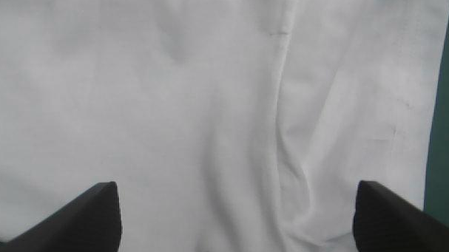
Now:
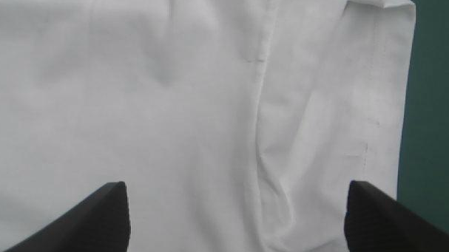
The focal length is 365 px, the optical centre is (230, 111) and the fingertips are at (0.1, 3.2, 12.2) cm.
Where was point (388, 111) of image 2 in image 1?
[419, 92]
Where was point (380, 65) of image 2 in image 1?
[412, 40]
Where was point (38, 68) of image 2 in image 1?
[45, 43]
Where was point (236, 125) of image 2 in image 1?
[255, 104]
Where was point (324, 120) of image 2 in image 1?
[349, 100]
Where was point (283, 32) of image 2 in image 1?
[309, 1]
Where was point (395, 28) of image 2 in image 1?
out of view
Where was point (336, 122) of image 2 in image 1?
[363, 102]
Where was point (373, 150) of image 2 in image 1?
[402, 133]
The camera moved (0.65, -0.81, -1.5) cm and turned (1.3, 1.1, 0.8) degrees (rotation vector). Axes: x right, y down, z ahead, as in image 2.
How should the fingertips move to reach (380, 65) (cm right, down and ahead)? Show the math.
Match in image 1: (412, 40)
Lens distortion: small
With the camera's turn undone = (412, 40) rotated by (-1.3, -1.1, -0.8) degrees = (402, 47)
Shift in x = 402 − 380 = 22 px
Pixels from centre = 402 − 230 = 172 px
Depth = (focal length × move right − pixels from centre × move ahead) / shift = (365 × 0.65 − 172 × (-1.5)) / 22 = (237.25 − (-258)) / 22 = 495.25 / 22 = 22.5 cm
Right of the camera = (x − centre x) × depth / focal length = (380 − 230) × 22.5 / 365 = 9.2 cm
Down from the camera = (y − centre y) × depth / focal length = (65 − 111) × 22.5 / 365 = -2.8 cm
From the fingertips = (right, down, depth) − fingertips = (9.2, -2.8, 22.5) − (0.1, 3.2, 12.2) = (9.1, -6.0, 10.3) cm
Between the fingers? no
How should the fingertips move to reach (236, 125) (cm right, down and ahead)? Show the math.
Match in image 1: (255, 104)
Lens distortion: small
With the camera's turn undone = (255, 104) rotated by (-1.3, -1.1, -0.8) degrees = (248, 112)
Shift in y = 112 − 125 = -13 px
Pixels from centre = 112 − 111 = 1 px
Depth = (focal length × move down − pixels from centre × move ahead) / shift = (365 × (-0.81) − 1 × (-1.5)) / (-13) = (-295.65 − (-1.5)) / (-13) = -294.15 / (-13) = 22.6 cm
Right of the camera = (x − centre x) × depth / focal length = (236 − 230) × 22.6 / 365 = 0.4 cm
Down from the camera = (y − centre y) × depth / focal length = (125 − 111) × 22.6 / 365 = 0.9 cm
From the fingertips = (right, down, depth) − fingertips = (0.4, 0.9, 22.6) − (0.1, 3.2, 12.2) = (0.3, -2.3, 10.4) cm
Between the fingers? no
